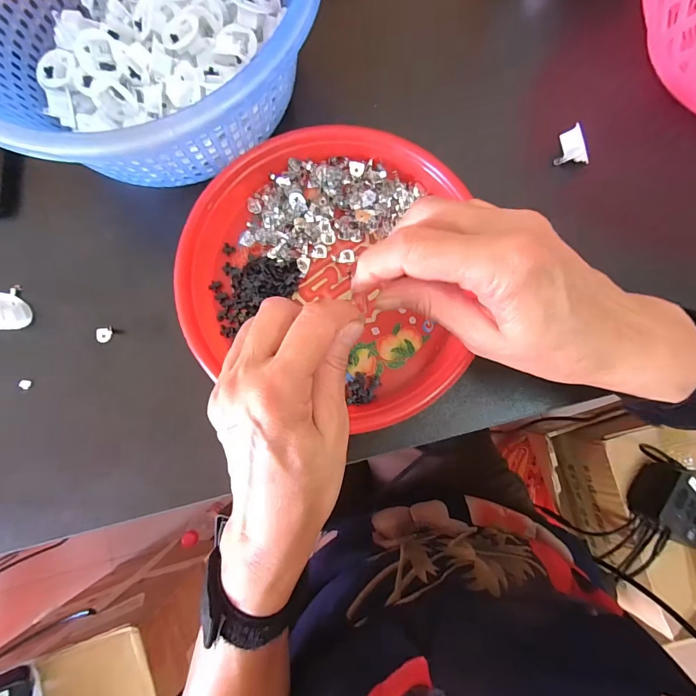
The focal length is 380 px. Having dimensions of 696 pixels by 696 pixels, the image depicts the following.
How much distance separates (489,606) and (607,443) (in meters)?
0.361

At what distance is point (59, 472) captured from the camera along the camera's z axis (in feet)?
1.019

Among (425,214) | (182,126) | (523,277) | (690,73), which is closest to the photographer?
(523,277)

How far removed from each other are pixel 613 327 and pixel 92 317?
36.7 cm

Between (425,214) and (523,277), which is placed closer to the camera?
(523,277)

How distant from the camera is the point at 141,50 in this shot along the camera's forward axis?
29.5 centimetres

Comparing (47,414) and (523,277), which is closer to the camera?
(523,277)

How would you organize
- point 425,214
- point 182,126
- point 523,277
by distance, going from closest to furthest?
point 523,277 → point 425,214 → point 182,126

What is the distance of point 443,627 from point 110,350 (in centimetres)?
33.7

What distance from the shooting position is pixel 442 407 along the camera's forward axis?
0.308 meters

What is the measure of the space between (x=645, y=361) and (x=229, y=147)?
0.301 meters

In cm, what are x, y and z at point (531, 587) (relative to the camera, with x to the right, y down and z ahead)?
(13.9, 18.1, 28.9)

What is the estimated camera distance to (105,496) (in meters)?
0.308

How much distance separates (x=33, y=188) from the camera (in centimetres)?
34.7

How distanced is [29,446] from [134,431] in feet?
0.268

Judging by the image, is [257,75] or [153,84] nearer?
[257,75]

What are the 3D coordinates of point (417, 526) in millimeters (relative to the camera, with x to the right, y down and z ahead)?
(66, 168, 361)

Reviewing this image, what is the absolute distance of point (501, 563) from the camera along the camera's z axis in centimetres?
30.2

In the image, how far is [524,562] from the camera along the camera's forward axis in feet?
0.994

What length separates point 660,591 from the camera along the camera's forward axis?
1.668 ft

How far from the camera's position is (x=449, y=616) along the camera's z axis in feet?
0.912

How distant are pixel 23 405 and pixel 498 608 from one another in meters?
0.404

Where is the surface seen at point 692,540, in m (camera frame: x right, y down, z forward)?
(0.440, 0.246, 0.483)
